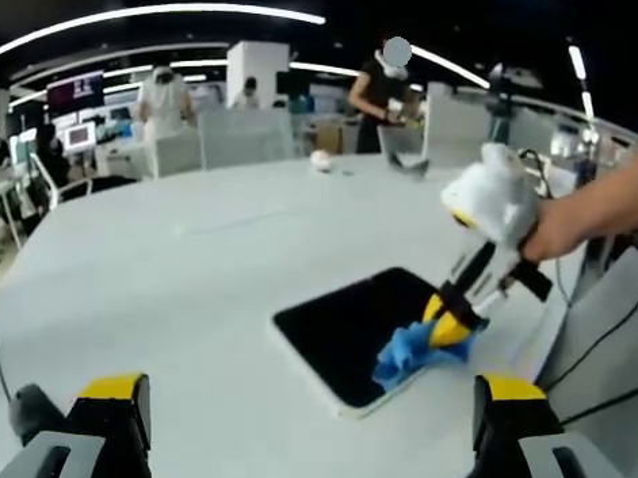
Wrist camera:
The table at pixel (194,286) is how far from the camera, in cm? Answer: 38.2 cm.
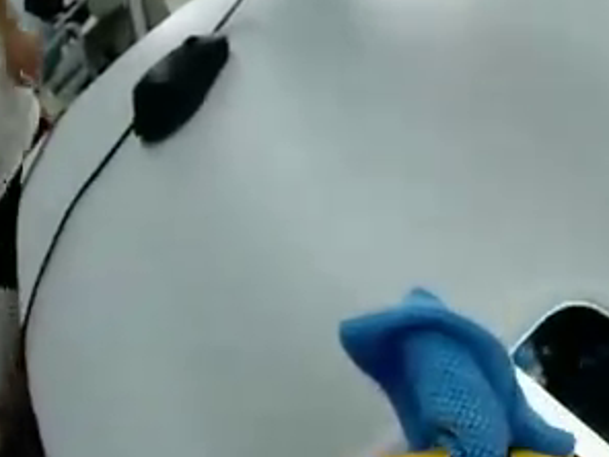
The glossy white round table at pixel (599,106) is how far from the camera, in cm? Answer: 16.8 cm.
